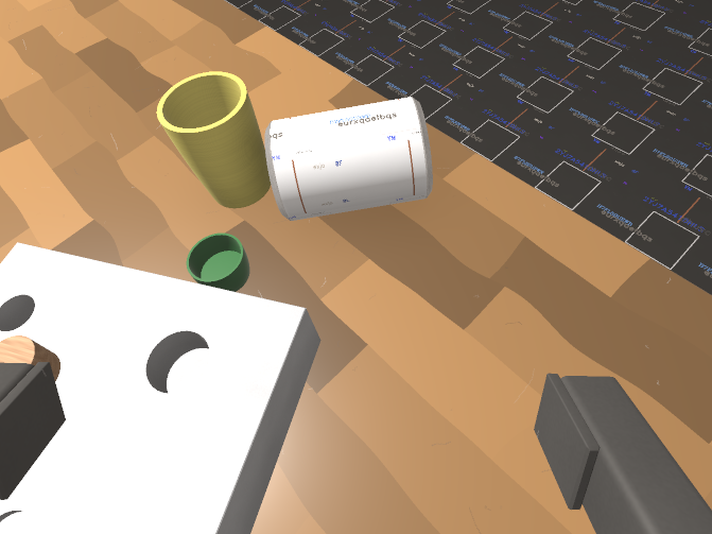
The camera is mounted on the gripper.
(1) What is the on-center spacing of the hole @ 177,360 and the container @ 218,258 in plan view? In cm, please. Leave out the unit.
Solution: 8.5
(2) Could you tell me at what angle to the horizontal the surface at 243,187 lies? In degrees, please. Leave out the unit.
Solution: 84
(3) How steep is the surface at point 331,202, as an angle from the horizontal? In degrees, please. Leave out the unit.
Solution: 89
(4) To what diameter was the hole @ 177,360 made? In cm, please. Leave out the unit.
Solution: 3.7
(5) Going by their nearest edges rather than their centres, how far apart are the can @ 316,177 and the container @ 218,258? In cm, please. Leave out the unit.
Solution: 3.5
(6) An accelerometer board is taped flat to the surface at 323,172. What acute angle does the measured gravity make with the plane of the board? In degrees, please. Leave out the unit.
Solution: 37
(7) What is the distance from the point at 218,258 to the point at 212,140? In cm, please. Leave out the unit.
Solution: 8.7
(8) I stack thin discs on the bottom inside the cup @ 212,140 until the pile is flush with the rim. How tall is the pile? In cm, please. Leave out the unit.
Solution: 8.6
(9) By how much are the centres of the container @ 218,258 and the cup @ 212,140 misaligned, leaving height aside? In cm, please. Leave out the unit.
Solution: 8.8
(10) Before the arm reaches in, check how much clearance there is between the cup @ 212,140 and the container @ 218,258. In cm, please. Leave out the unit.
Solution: 4.0
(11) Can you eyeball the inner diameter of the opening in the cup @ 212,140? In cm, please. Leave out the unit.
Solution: 5.6
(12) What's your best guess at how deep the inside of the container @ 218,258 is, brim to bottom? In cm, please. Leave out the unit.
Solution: 1.9
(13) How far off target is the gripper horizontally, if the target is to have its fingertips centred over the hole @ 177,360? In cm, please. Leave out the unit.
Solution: 12.8
